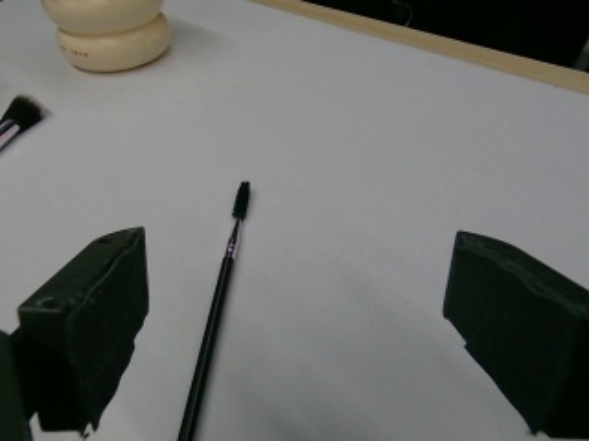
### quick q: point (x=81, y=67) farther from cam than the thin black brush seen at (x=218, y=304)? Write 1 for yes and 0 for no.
1

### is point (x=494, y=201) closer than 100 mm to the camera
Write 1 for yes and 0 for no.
0

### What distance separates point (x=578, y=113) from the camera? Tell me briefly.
It's about 298 mm away.

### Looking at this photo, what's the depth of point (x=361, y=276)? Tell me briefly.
That's 196 mm.

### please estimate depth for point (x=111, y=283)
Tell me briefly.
Maybe 73 mm.

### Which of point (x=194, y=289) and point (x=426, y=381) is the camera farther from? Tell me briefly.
Point (x=194, y=289), by depth.

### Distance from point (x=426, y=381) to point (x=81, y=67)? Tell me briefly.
Approximately 359 mm.

